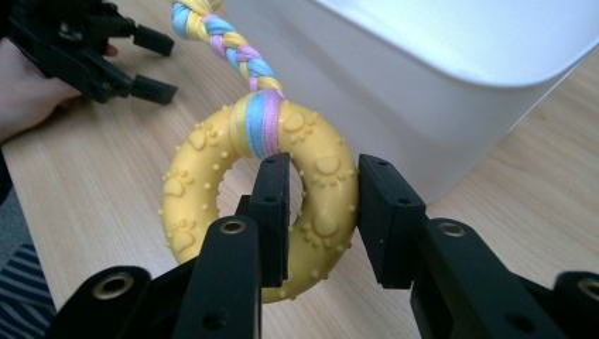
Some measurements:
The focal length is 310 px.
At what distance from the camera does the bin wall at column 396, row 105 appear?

About 15.9 cm.

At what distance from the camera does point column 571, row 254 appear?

About 22.5 cm.

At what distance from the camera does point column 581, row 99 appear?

About 29.5 cm.

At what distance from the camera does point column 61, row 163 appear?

About 29.6 cm.

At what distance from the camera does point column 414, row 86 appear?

About 14.0 cm.

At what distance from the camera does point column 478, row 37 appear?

About 27.8 cm.

